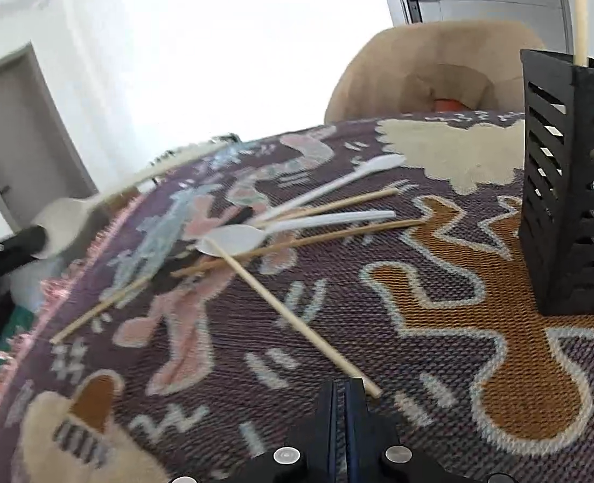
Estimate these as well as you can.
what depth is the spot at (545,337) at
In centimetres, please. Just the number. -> 12.0
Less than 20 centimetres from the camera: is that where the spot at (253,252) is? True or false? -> False.
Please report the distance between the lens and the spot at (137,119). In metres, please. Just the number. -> 2.091
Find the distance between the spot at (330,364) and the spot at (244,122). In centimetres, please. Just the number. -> 194.6
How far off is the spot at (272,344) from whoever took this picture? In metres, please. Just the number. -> 0.175
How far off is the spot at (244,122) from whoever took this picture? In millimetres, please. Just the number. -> 1901
